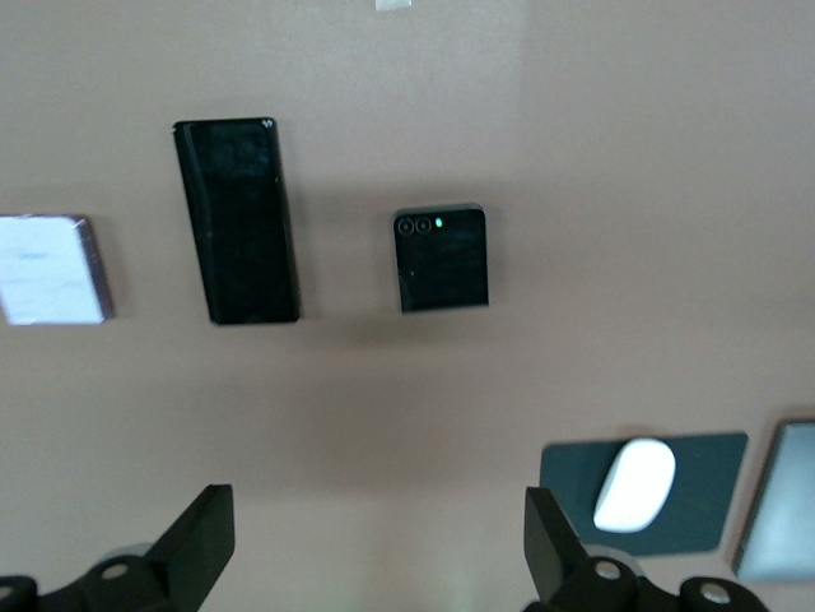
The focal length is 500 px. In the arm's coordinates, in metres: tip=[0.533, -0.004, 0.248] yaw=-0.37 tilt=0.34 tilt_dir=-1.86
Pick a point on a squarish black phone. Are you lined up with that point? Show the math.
Squarish black phone: at (439, 241)
Where the gripper would land: (387, 259)
Offset right in the picture ≈ 0.041 m
Offset up in the picture ≈ 0.017 m
Picture right, in the arm's axes = (cos(yaw), sin(yaw)) = (cos(-0.37), sin(-0.37)) = (0.932, -0.362)
Picture up, in the arm's axes = (-sin(yaw), cos(yaw)) = (0.362, 0.932)
Move = offset right × picture right + offset up × picture up = 0.041 × (0.932, -0.362) + 0.017 × (0.362, 0.932) = (0.044, 0.001) m
Goal = tip + move = (0.533, -0.004) + (0.044, 0.001) = (0.577, -0.003) m
Distance to move = √(0.044² + 0.001²) = 0.044 m
Lined up (within 0.02 m)? 0.044 ≥ 0.02, so no
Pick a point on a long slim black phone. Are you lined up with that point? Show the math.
Long slim black phone: at (227, 156)
Where the gripper would land: (387, 259)
Offset right in the picture ≈ -0.112 m
Offset up in the picture ≈ 0.084 m
Picture right, in the arm's axes = (cos(yaw), sin(yaw)) = (cos(-0.37), sin(-0.37)) = (0.932, -0.362)
Picture up, in the arm's axes = (-sin(yaw), cos(yaw)) = (0.362, 0.932)
Move = offset right × picture right + offset up × picture up = -0.112 × (0.932, -0.362) + 0.084 × (0.362, 0.932) = (-0.074, 0.119) m
Goal = tip + move = (0.533, -0.004) + (-0.074, 0.119) = (0.459, 0.115) m
Distance to move = √((-0.074)² + 0.119²) = 0.140 m
Lined up (within 0.02 m)? 0.140 ≥ 0.02, so no
